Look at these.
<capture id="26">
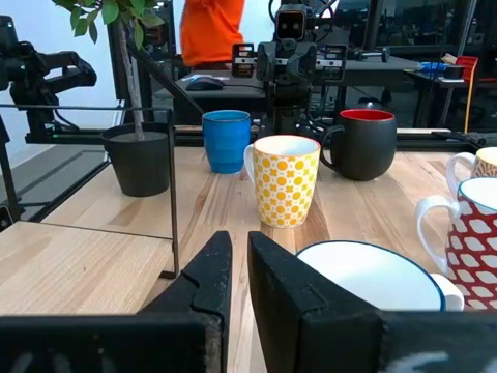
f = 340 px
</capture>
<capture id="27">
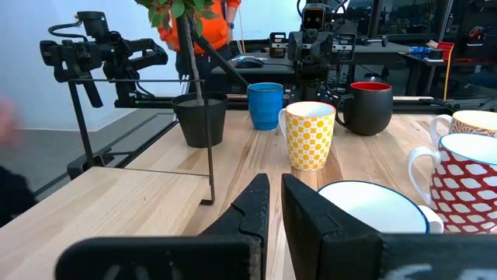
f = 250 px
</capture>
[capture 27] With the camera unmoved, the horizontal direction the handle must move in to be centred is left.
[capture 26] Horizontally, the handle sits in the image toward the right.
